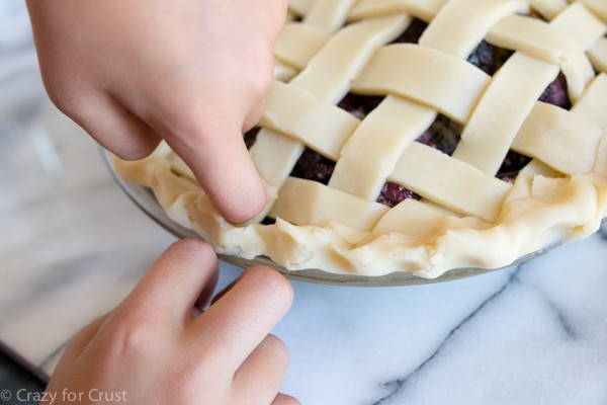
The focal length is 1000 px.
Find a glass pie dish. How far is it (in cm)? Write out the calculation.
Position in the image: (304, 274)
Edge pixels: (113, 177), (542, 254)
Size in the image = √((542 - 113)² + (254 - 177)²) = 436 px
Real size ≈ 17.5 cm
Distance from the camera = focal length × real size / size in the image = 1000 × 17.5 / 436 = 40.1 cm
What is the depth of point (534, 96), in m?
0.382
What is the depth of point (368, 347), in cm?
41.0
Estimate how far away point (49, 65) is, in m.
0.306
